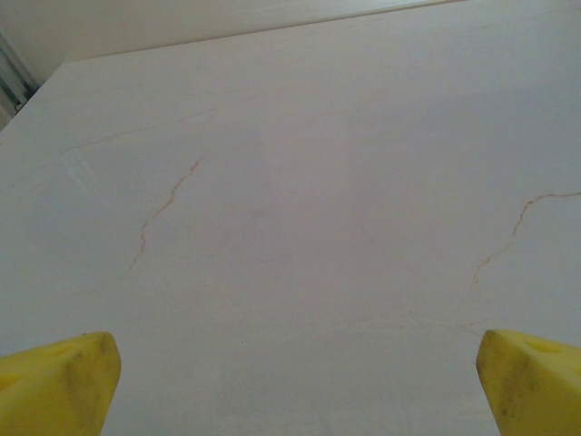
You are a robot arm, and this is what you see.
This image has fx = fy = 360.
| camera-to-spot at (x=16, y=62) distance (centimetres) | 41.1 |
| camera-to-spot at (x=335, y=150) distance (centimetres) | 24.4 |
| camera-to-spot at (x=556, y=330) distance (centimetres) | 14.8 |
